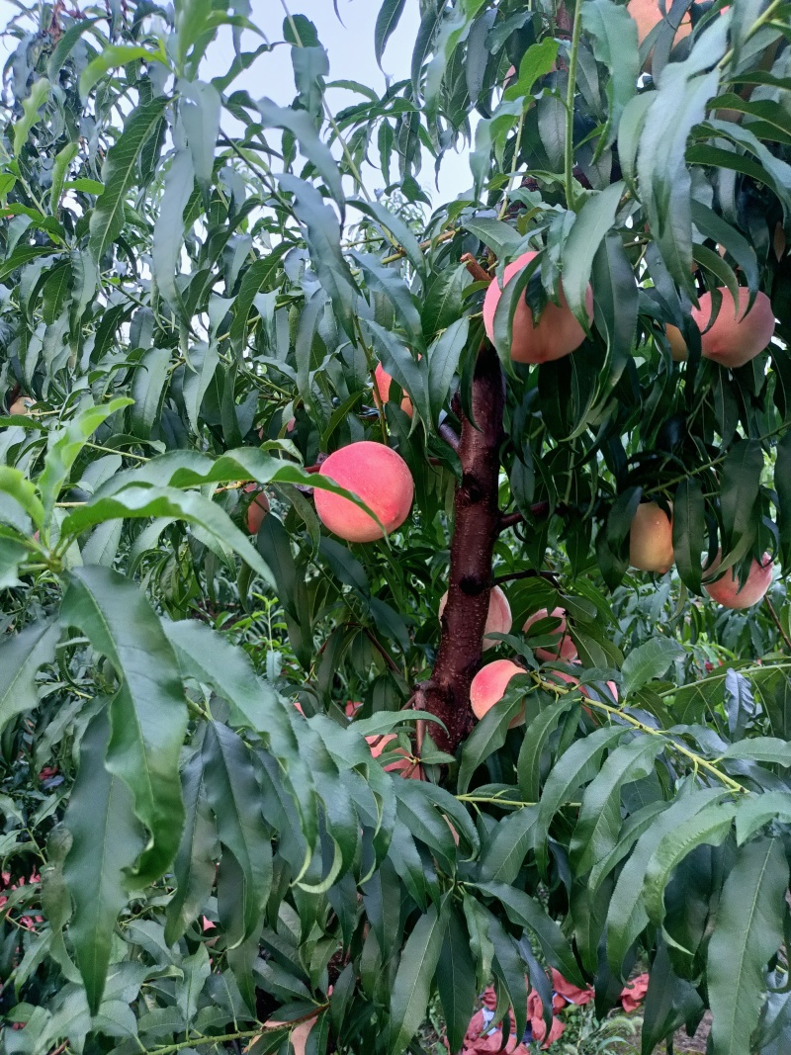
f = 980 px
**Tell me the actual length of the green leaf @ (136,704). Report lengths in cm.**
12.7

**For my depth test, please say which of the peach @ (549,326) and the green leaf @ (136,704) is the farther object.**
peach

**Wider than 3 cm? I mean the peach @ (549,326).**
Yes.

